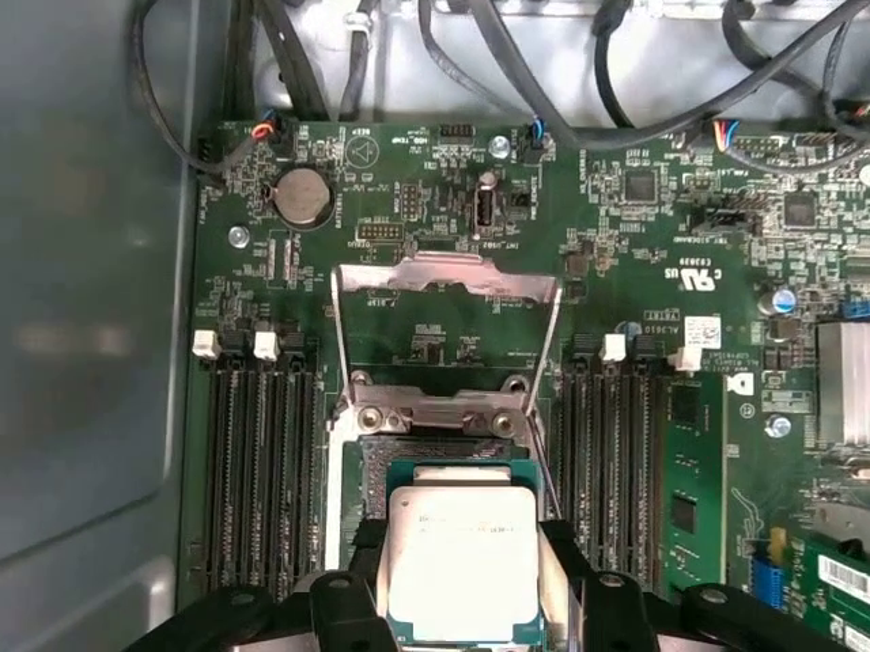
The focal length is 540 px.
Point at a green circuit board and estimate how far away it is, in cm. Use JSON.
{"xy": [666, 241], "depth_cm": 19.5}
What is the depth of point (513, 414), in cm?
18.5
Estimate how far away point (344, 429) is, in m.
0.190
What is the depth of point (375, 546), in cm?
13.6
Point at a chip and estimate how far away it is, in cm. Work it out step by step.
Pixel: (798, 207)
Opposite edges: (799, 192), (799, 227)
Size in the image = 227 - 192 = 35 px
Actual size ≈ 1.3 cm
Depth = focal length × actual size / size in the image = 540 × 1.3 / 35 = 20.1 cm
